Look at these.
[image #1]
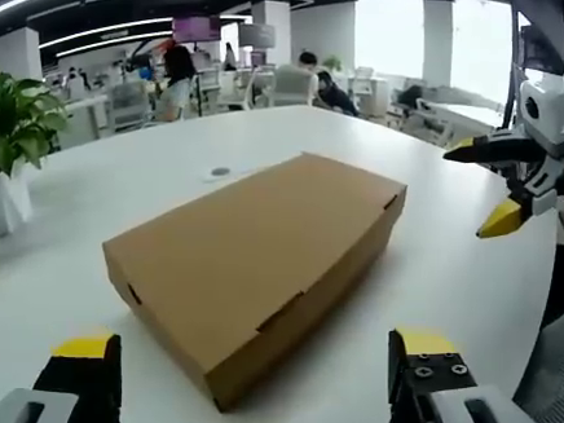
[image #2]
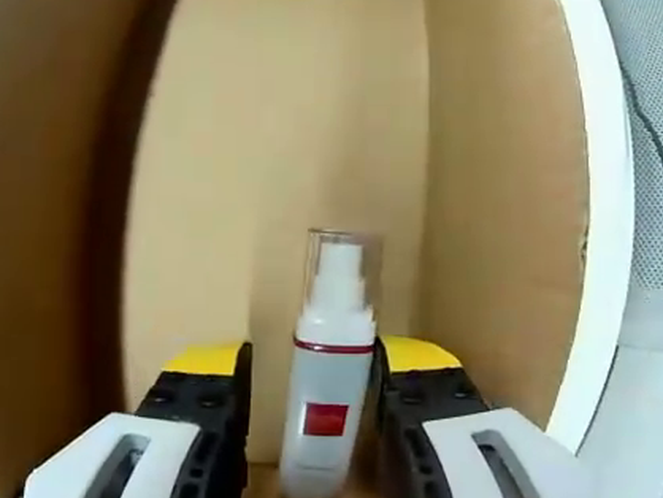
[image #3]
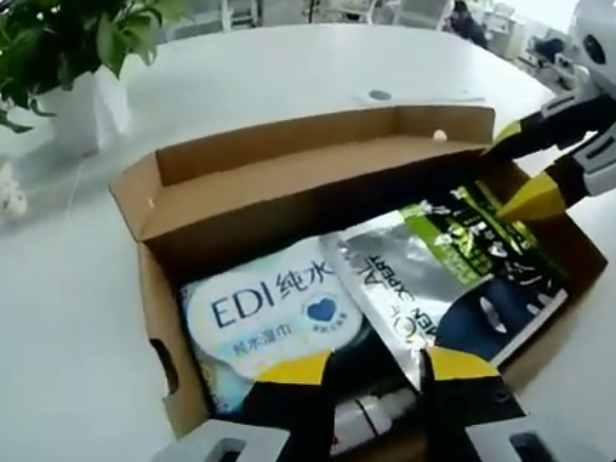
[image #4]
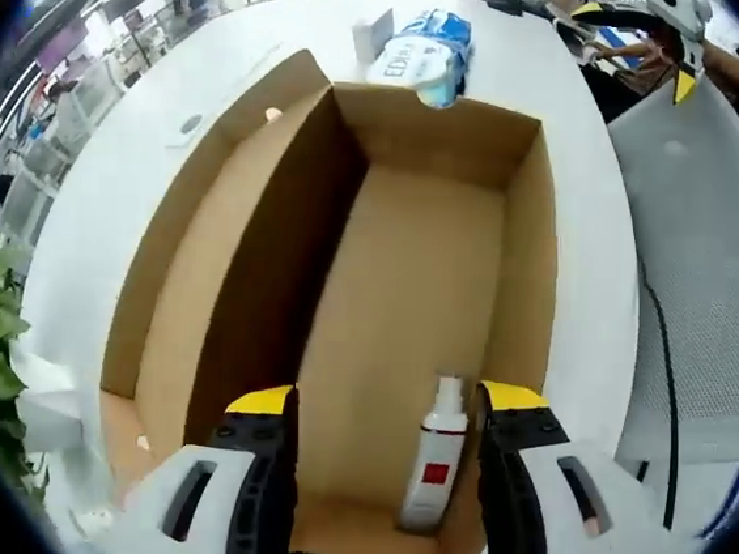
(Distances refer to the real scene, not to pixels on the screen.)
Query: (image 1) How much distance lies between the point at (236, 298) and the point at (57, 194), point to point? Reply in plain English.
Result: 0.565m
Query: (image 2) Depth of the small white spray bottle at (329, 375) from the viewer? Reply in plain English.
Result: Somewhere near 0.096m.
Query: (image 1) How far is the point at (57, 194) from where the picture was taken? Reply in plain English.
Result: Estimated at 0.464m.
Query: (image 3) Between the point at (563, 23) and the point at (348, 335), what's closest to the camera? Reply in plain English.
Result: The point at (348, 335) is in front.
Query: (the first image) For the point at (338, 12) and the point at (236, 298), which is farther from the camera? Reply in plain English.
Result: The point at (338, 12) is the more distant one.
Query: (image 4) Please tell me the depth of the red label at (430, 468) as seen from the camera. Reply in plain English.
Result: Roughly 0.138m from the viewpoint.
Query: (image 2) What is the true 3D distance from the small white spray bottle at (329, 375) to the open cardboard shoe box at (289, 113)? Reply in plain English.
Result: Around 0.101m, point to point.
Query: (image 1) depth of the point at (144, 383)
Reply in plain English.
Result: The point at (144, 383) sits about 0.180m away.
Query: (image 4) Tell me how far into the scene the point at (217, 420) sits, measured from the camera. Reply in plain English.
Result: 0.121m.
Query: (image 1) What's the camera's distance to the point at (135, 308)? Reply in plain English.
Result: About 0.197m from the camera.
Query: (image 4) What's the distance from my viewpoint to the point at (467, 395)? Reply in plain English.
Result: Somewhere near 0.176m.
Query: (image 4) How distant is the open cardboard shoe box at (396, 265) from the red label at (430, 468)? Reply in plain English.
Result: It's about 0.146m.
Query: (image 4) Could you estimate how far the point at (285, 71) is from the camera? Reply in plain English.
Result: The point at (285, 71) sits about 0.162m away.
